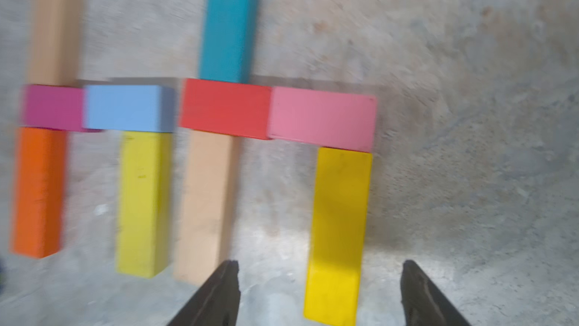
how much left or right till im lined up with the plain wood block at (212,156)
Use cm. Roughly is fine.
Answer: 7 to the left
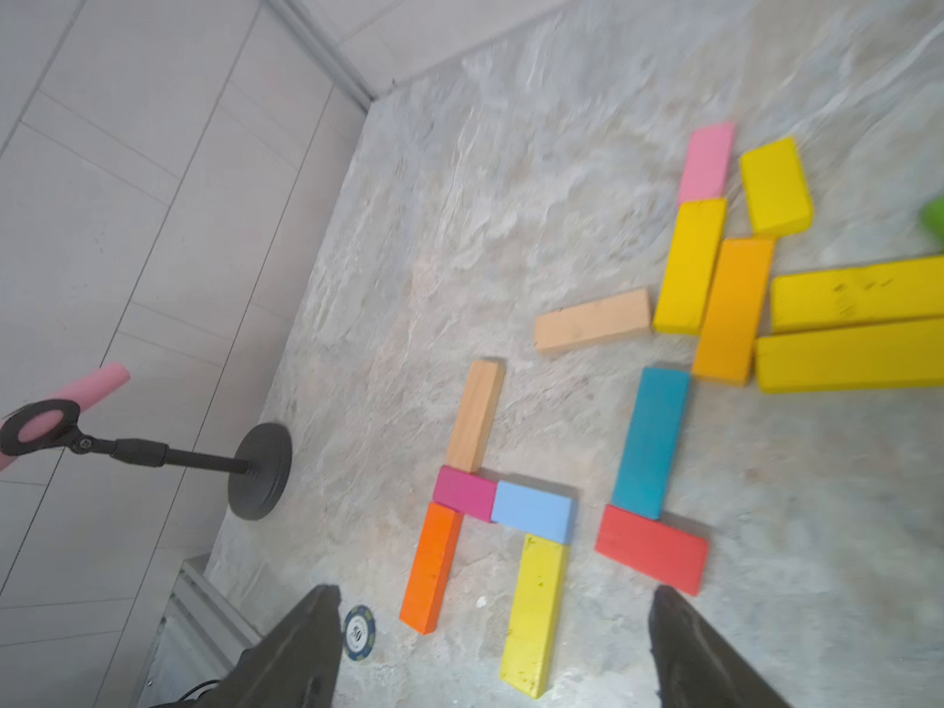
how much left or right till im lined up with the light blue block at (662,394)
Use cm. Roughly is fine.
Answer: 11 to the right
